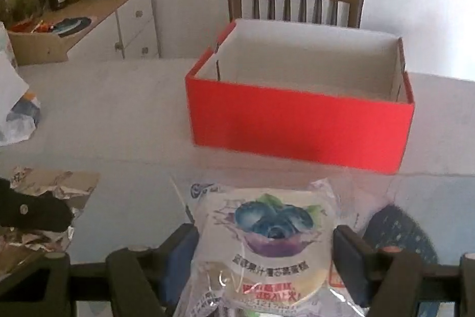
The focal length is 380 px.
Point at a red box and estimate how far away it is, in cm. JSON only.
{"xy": [305, 106], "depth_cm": 43.8}
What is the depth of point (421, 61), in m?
1.36
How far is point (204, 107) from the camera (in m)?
0.48
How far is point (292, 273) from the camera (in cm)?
12.2
